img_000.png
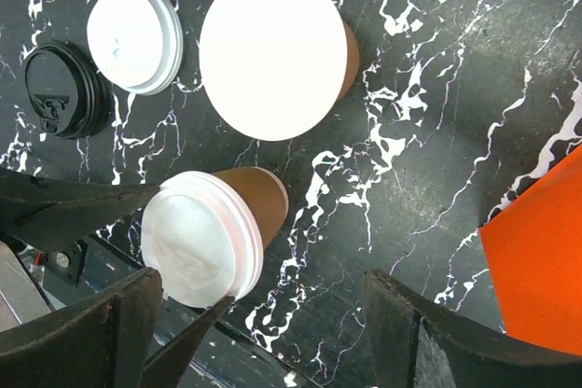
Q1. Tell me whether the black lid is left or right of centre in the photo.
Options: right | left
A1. left

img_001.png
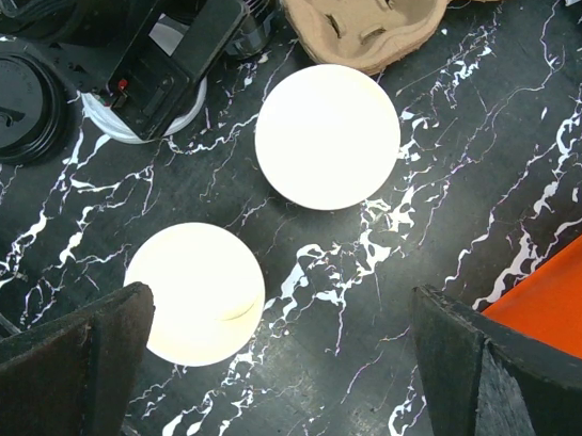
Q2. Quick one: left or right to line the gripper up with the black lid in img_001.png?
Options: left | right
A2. left

